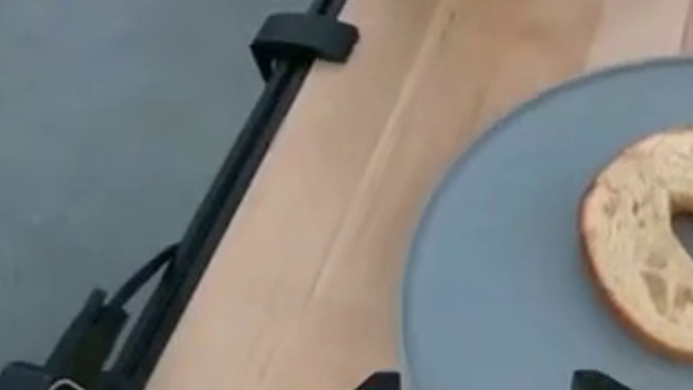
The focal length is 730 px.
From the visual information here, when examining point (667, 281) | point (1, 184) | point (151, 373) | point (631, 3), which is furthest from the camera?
point (1, 184)

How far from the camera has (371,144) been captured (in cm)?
38.8

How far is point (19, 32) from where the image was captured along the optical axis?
1.872m

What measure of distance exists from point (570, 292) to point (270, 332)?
0.442 ft

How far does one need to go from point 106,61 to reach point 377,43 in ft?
4.692

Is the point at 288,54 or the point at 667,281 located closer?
the point at 667,281

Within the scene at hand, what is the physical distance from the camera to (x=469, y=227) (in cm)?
33.0

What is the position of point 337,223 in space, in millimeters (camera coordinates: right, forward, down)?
(-4, 362, 14)

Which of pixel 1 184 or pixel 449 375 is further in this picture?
pixel 1 184

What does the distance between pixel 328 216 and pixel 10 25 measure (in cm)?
176.5

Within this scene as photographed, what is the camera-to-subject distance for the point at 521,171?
342 millimetres

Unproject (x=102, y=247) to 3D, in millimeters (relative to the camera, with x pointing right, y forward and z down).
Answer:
(-448, 1410, 101)

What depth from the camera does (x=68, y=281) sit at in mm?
1380

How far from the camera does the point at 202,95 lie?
63.40 inches

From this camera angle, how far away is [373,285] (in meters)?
0.336

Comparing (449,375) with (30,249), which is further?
(30,249)

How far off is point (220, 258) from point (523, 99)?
175 mm

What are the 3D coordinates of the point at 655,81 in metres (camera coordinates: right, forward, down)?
(0.153, 0.354, -0.056)

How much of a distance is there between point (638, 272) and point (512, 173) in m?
0.082

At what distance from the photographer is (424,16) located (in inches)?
17.29

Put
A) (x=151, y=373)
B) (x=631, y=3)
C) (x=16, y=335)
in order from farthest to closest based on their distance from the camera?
1. (x=16, y=335)
2. (x=631, y=3)
3. (x=151, y=373)

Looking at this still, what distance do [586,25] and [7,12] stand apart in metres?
1.822

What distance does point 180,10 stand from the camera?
70.96 inches
